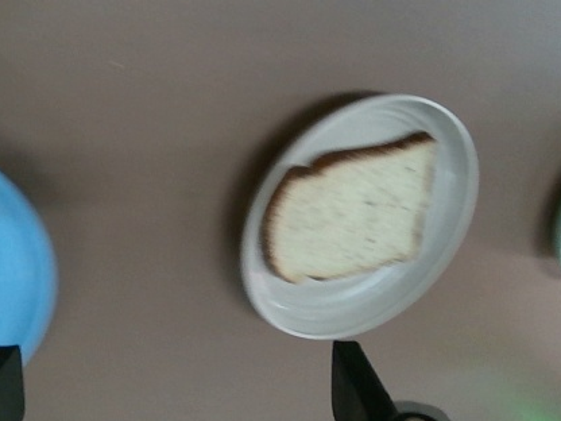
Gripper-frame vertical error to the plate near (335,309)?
Down: 8.2 centimeters.
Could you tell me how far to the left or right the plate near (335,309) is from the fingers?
Right: 10.6 centimeters.
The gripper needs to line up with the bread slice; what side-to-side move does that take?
Right: 10.5 centimeters.
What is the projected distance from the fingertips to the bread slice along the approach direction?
21.2 centimeters.
